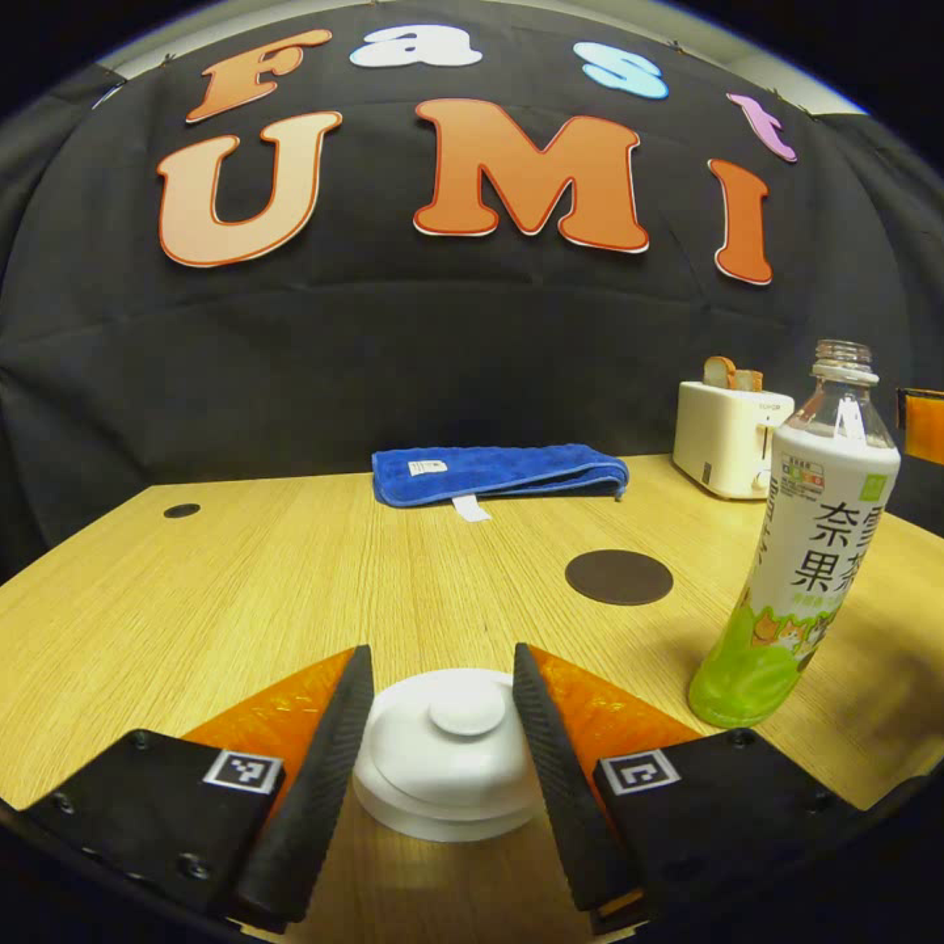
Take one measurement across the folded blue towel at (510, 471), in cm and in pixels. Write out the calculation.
Physical size ≈ 35.9 cm
Edge pixels: (372, 479), (625, 466)
Size in pixels = sqrt((625 - 372)^2 + (479 - 466)^2) = 253 px
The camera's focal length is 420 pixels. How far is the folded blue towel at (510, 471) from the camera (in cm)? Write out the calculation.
Distance from the camera = focal length * physical size / size in pixels = 420 * 35.9 / 253 = 59.6 cm
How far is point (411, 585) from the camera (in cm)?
36.3
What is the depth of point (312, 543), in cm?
45.2
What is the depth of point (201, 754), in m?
0.06
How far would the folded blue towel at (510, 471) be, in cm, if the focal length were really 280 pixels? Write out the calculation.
Distance from the camera = focal length * physical size / size in pixels = 280 * 35.9 / 253 = 39.7 cm
